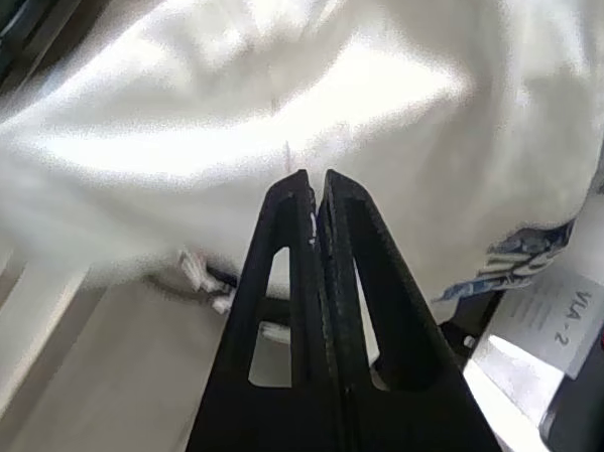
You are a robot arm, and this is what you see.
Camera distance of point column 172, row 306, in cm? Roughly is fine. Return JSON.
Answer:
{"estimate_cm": 107}
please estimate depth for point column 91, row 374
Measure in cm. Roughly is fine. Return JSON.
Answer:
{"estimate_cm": 106}
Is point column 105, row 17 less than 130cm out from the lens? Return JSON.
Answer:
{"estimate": true}
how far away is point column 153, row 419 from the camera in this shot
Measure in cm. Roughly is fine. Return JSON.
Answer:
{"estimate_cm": 103}
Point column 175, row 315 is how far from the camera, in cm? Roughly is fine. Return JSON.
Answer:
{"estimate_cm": 106}
